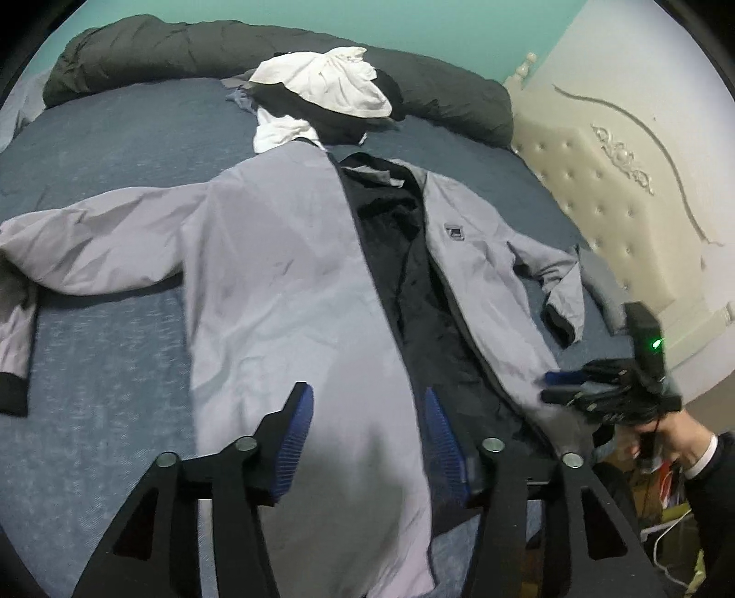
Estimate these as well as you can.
So how far away from us is the point at (173,109) in this picture? Give it in centimetres. Roughly is fine. Answer in JSON. Answer: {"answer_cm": 41}
I need to know which is nearer the camera, the point at (324,535) or the point at (425,467). Answer in JSON. Answer: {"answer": "point at (324,535)"}
how far away is the point at (395,208) from the camera in this shot
Give it in centimetres. Roughly is fine. Answer in JSON. Answer: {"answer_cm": 44}
Can you tell me which is farther away, the point at (517,316) or the point at (504,359)? Answer in JSON. Answer: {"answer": "point at (517,316)"}
Say whether the point at (496,288) is located less than 50 centimeters from the camera that shot this. Answer in JSON. Answer: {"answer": true}
How far is the point at (504,359) from the point at (395,208)? Give it in centimetres. Roughly is fine. Answer in JSON. Answer: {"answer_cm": 28}
